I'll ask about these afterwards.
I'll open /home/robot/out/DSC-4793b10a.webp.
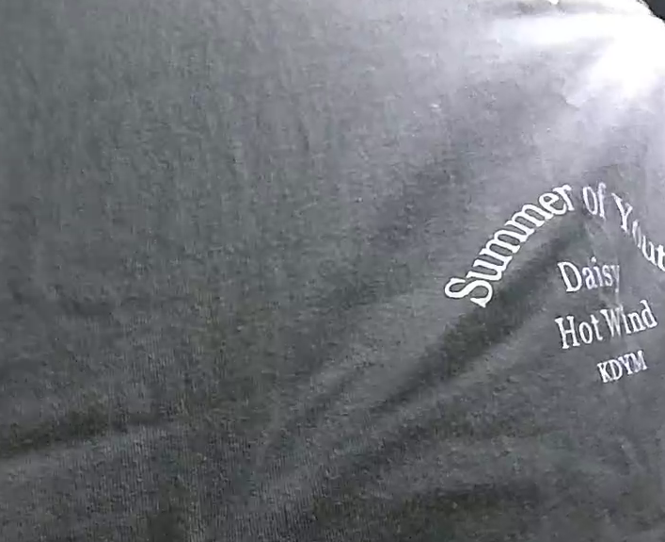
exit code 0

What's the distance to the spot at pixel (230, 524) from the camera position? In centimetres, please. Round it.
12
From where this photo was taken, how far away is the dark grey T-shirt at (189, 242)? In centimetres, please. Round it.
16
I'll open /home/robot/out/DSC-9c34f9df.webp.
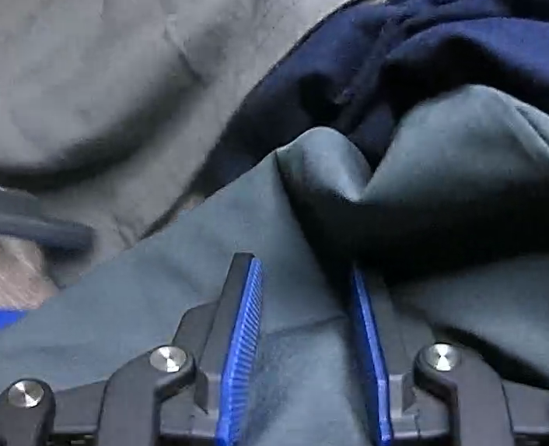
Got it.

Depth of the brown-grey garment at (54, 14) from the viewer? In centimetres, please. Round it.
19
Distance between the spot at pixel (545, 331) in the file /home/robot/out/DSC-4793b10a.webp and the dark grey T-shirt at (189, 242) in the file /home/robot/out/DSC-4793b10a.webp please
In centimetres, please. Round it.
12
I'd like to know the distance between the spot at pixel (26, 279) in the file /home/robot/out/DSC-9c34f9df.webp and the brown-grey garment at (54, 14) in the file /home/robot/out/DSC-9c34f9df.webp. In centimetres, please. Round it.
12
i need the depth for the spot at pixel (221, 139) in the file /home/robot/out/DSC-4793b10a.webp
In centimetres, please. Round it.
18
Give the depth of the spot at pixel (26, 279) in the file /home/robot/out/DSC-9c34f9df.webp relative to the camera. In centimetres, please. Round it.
17
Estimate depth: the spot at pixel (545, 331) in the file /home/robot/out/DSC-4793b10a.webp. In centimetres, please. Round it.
19
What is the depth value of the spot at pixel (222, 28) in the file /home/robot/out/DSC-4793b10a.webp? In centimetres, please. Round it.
21
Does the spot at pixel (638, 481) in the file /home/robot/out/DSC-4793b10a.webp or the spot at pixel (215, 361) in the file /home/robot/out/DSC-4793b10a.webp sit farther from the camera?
spot at pixel (638, 481) in the file /home/robot/out/DSC-4793b10a.webp
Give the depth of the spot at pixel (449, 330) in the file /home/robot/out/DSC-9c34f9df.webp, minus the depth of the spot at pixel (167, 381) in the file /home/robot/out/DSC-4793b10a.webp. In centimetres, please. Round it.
-5
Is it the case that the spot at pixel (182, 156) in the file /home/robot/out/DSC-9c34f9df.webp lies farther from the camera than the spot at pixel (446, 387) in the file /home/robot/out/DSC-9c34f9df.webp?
yes
